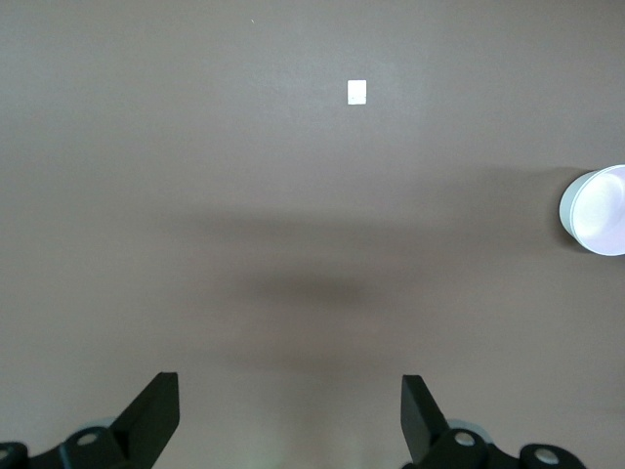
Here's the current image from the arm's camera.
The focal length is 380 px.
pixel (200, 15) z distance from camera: 47.5 cm.
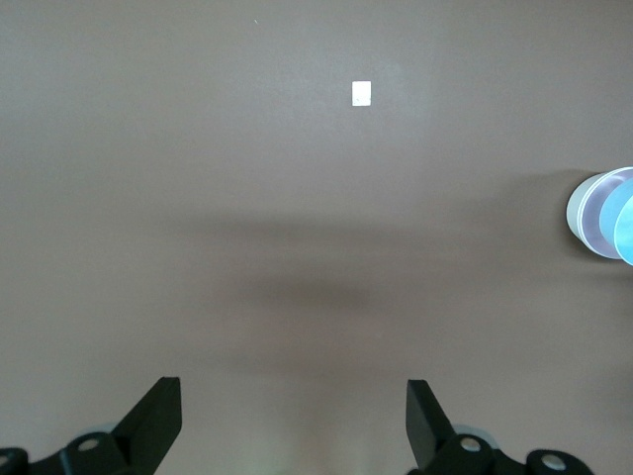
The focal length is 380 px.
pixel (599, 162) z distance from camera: 51.3 cm.
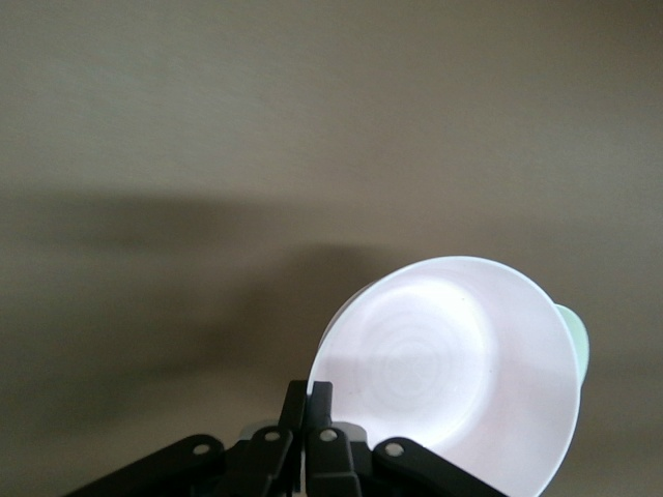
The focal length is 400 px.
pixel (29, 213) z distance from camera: 20.0 cm.
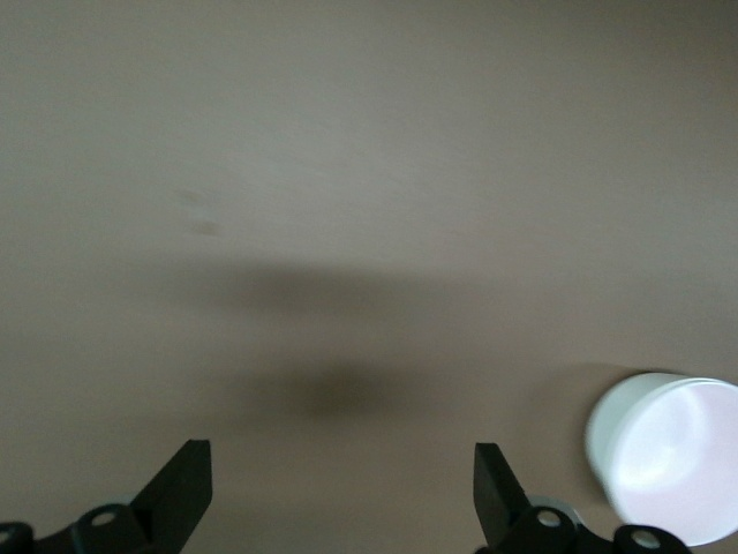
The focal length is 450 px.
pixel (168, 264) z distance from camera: 28.3 cm.
